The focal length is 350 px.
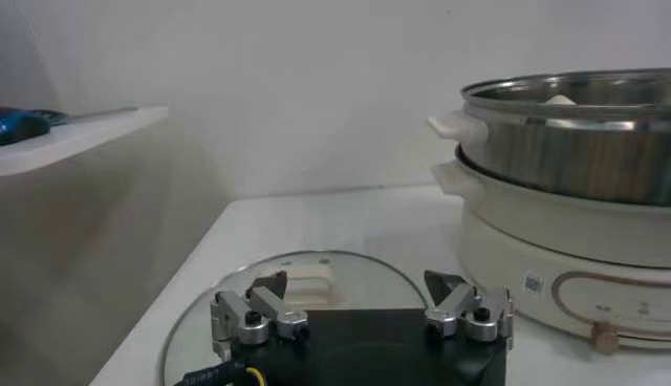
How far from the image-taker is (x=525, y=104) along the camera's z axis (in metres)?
0.282

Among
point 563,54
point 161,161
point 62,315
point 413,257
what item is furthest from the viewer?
point 62,315

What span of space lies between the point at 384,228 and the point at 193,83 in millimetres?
452

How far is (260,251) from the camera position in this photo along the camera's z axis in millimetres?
534

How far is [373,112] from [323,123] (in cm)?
10.1

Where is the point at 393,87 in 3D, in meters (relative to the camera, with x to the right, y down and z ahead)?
(0.104, -0.206, 0.655)

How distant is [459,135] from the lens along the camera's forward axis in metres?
0.340

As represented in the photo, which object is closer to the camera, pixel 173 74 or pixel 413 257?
pixel 413 257

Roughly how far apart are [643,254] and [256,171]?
621mm

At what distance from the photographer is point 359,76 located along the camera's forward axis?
64.8 centimetres

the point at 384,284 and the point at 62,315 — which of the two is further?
the point at 62,315

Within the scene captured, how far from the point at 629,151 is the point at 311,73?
0.519 metres

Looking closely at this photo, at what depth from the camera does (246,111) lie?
2.217 ft

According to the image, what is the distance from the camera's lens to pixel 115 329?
0.890m

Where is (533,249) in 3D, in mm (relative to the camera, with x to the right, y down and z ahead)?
(182, 49, 321)

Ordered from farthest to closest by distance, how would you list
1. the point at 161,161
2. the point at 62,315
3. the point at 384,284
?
the point at 62,315 → the point at 161,161 → the point at 384,284

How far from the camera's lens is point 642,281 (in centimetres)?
27.3

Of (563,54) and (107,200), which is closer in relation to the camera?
(563,54)

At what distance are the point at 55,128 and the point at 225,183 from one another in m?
0.316

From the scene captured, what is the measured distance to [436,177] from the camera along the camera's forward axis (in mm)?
402

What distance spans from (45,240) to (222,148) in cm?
49.6

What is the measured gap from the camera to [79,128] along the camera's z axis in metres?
0.448

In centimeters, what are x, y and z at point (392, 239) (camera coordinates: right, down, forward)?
(8.3, 6.7, 53.1)
